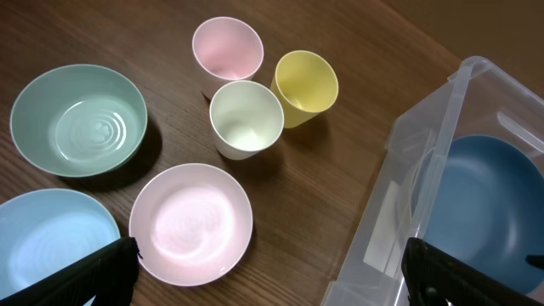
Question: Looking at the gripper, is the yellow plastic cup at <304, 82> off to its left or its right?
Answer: right

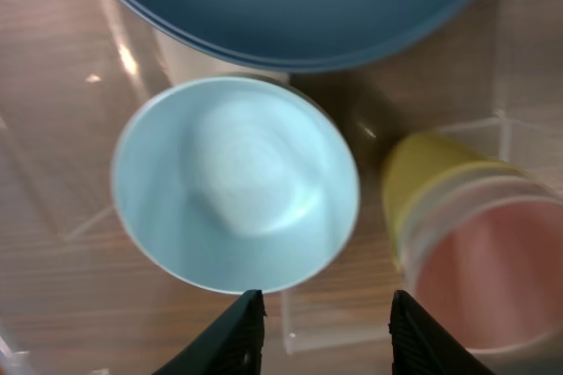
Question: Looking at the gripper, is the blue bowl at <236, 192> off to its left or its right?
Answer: left

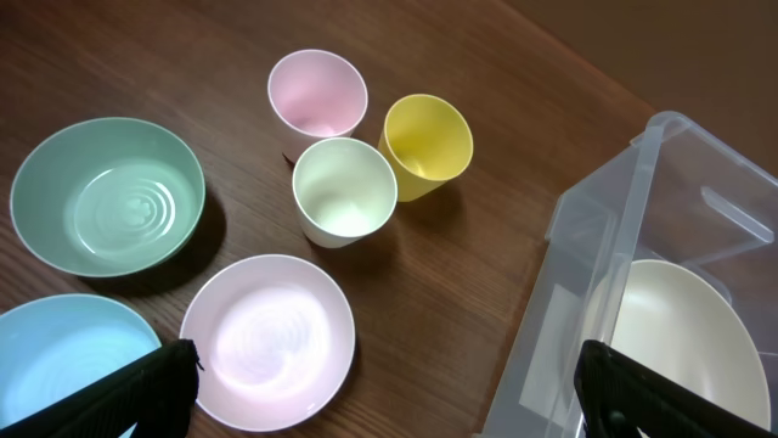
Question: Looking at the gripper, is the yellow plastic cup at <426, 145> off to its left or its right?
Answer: right

